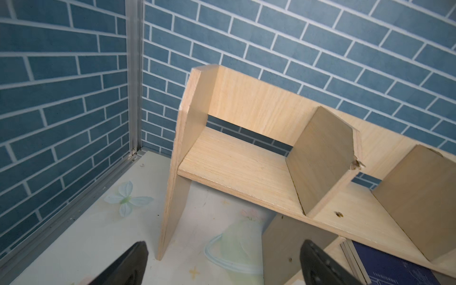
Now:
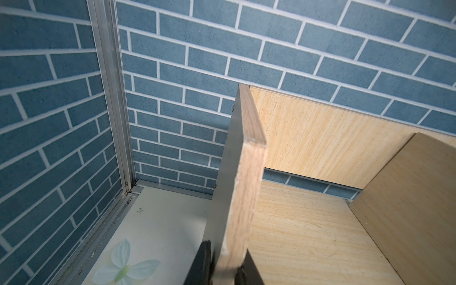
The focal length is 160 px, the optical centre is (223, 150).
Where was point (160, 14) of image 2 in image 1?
[175, 17]
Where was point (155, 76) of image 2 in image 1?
[166, 62]
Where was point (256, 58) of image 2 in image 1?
[242, 56]
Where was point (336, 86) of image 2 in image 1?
[300, 84]
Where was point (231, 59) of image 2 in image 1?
[224, 55]
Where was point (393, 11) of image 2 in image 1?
[338, 34]
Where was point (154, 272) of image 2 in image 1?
[149, 204]
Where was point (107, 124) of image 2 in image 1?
[126, 94]
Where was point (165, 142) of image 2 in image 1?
[168, 116]
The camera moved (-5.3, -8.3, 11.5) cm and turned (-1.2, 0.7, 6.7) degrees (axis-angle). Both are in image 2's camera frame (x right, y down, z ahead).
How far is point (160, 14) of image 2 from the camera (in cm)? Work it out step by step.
Match in image 1: (175, 17)
Lens distortion: small, but non-square pixels can throw off triangulation
Depth ~ 31.8 cm
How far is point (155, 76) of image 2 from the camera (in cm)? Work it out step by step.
Match in image 1: (166, 62)
Lens distortion: small, but non-square pixels can throw off triangulation
Depth ~ 37.8 cm
